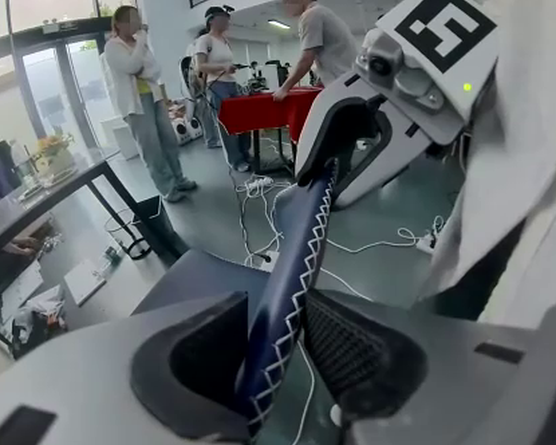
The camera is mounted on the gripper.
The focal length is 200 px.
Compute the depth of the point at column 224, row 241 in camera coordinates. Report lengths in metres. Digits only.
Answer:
1.295
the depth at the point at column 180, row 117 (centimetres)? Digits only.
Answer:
324.2
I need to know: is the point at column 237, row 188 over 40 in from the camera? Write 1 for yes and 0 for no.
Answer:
1
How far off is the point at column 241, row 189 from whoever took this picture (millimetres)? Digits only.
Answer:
1781
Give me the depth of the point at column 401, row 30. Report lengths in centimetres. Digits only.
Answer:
8.9
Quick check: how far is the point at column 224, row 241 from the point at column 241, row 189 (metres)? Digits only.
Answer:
0.644
